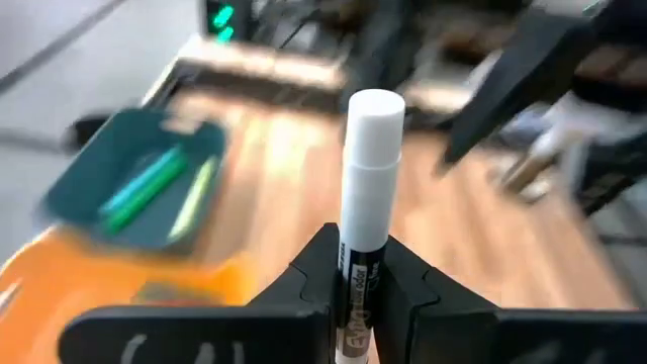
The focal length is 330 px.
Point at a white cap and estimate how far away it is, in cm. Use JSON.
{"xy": [376, 105], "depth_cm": 6.0}
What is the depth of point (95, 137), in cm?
37.5
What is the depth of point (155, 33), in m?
2.368
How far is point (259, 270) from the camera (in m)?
0.391
